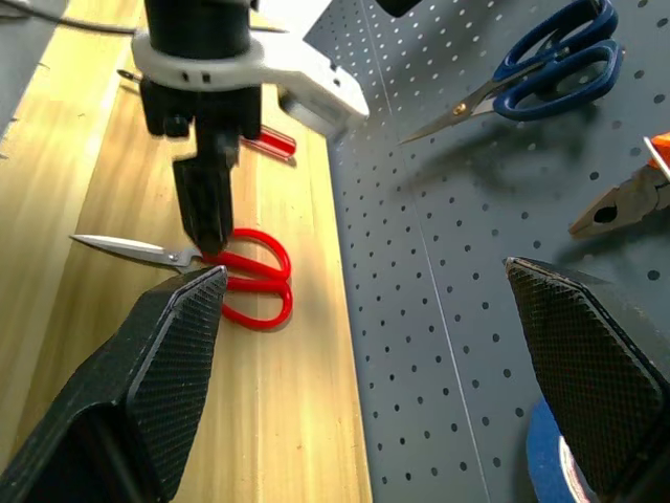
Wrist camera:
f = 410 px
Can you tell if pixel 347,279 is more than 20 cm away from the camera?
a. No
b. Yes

b.

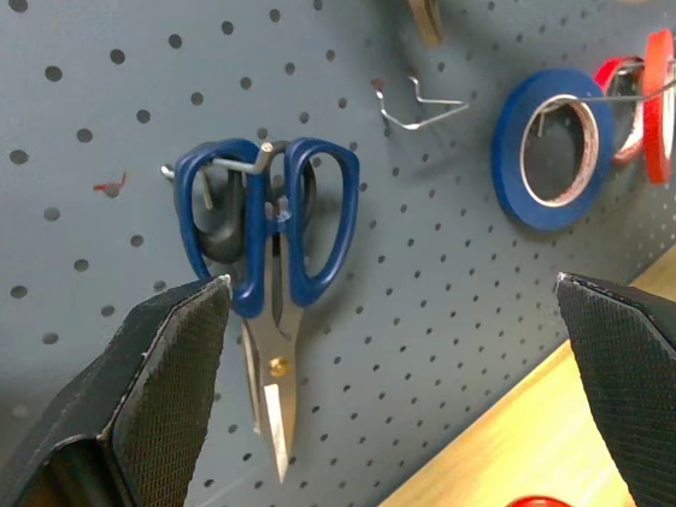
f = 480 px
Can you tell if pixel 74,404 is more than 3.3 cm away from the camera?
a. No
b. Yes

b.

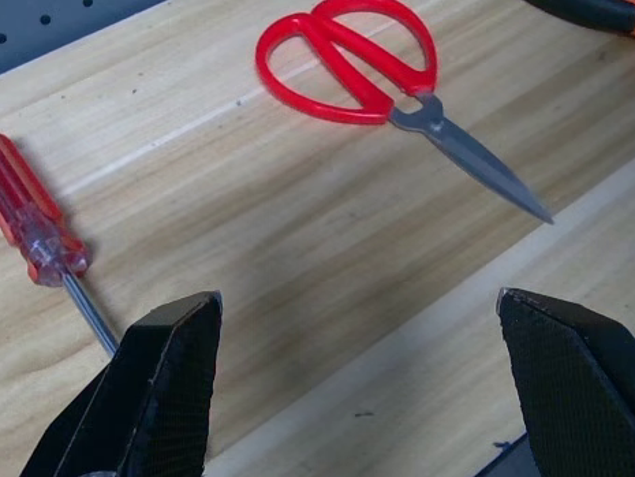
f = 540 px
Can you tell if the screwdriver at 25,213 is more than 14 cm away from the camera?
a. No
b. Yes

b.

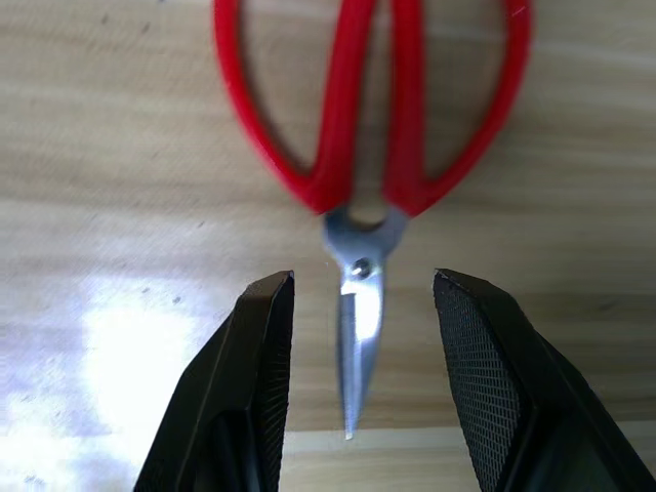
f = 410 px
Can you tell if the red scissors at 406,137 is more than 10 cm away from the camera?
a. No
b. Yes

b.

